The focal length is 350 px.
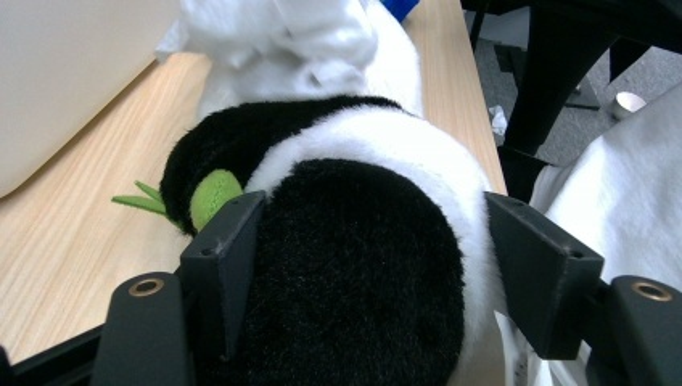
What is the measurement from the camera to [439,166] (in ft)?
0.31

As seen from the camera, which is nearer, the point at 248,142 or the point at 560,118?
the point at 248,142

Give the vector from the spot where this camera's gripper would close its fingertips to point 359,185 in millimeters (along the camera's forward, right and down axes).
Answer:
(-20, -5, -9)

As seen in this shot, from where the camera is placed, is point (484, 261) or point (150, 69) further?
point (150, 69)

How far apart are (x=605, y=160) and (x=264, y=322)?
0.36 meters

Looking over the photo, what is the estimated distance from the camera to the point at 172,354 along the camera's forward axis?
4.8 cm

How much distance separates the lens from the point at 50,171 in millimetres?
240

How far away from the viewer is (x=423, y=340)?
0.266ft

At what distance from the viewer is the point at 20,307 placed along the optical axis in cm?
19.3

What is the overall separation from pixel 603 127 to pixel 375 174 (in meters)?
1.45

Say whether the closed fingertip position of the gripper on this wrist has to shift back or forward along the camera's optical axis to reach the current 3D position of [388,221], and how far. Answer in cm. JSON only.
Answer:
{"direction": "back", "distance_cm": 2.4}

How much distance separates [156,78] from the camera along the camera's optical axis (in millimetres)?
295

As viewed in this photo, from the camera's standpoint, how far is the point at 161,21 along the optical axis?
0.944 ft

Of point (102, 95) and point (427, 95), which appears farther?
point (427, 95)

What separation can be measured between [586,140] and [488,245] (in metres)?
1.35

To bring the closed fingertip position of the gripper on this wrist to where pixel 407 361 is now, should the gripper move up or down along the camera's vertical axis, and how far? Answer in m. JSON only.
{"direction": "down", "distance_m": 0.030}

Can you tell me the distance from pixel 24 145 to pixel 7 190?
3.1 centimetres

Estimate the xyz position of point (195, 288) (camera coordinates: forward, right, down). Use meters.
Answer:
(0.068, -0.028, 0.019)

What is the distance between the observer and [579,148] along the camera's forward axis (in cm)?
114.4

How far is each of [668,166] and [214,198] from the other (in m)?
0.35

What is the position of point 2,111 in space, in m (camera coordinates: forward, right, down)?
(0.198, -0.193, -0.046)

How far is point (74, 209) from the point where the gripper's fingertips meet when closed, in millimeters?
216

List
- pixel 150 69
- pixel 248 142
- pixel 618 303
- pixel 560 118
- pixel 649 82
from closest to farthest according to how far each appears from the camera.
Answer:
pixel 618 303 < pixel 248 142 < pixel 150 69 < pixel 560 118 < pixel 649 82

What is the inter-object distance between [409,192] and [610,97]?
159.6 centimetres

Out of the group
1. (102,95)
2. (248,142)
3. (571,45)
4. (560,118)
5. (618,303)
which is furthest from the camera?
(560,118)

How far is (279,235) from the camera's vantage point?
0.09 meters

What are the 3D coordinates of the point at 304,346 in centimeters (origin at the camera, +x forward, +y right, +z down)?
(7.7, -0.8, 3.4)
